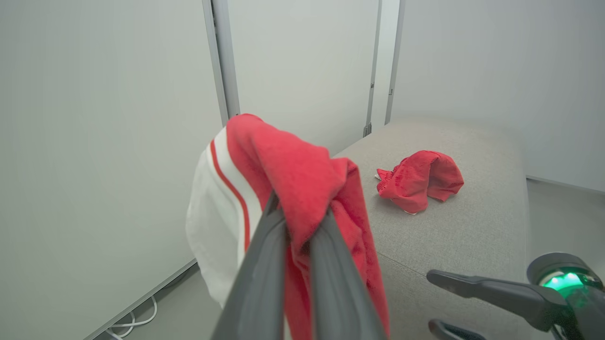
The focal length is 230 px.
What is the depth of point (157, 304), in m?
0.695
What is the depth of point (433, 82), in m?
1.285
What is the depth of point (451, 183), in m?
0.505
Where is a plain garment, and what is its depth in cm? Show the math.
Position in the image: (420, 181)
Edge pixels: (382, 197), (456, 165)
Apparent span = sqrt((456 - 382)^2 + (197 - 165)^2) = 81 px
Actual span ≈ 17.1 cm
Depth = focal length * actual span / apparent span = 230 * 17.1 / 81 = 48.6 cm
